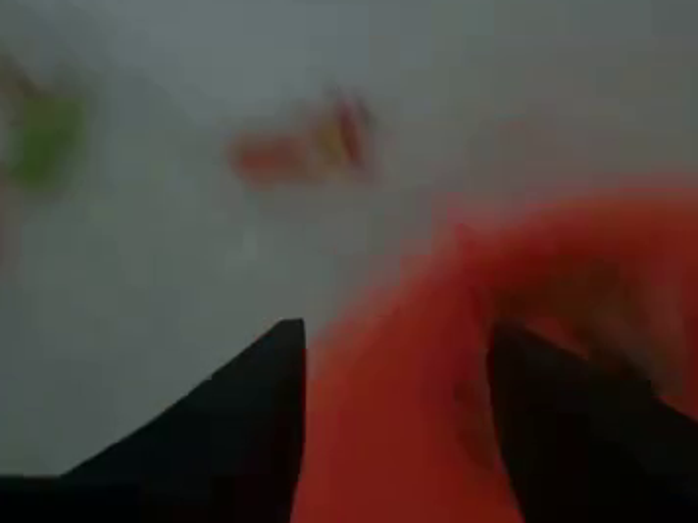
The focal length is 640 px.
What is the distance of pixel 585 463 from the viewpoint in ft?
0.24

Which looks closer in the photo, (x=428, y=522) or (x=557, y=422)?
(x=557, y=422)

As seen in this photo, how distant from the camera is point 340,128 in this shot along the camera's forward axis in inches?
9.01

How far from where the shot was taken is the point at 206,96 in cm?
23.8

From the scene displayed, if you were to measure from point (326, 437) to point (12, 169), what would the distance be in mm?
169

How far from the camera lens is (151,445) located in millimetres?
64

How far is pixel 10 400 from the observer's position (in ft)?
0.93

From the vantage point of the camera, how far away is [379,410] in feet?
0.80

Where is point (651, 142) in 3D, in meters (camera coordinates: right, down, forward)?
(0.099, -0.039, 0.207)

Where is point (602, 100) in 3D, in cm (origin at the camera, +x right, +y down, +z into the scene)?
(8.3, -5.3, 20.8)

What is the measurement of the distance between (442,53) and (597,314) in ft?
0.34

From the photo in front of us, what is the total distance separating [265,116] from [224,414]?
179 millimetres

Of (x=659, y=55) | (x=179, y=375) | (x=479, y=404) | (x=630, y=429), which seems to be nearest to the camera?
(x=630, y=429)

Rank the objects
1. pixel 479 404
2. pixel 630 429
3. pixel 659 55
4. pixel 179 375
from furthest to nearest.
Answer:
pixel 179 375 > pixel 479 404 > pixel 659 55 > pixel 630 429

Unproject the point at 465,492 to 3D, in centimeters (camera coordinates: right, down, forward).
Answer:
(4.3, 8.6, 24.2)

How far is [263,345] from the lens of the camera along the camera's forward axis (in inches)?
3.67

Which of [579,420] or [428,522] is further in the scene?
[428,522]

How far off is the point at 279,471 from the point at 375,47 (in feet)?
0.57

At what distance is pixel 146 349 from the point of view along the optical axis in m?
0.26

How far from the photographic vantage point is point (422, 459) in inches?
9.59

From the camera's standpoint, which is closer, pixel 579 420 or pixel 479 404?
pixel 579 420

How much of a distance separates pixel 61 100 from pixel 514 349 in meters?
0.22
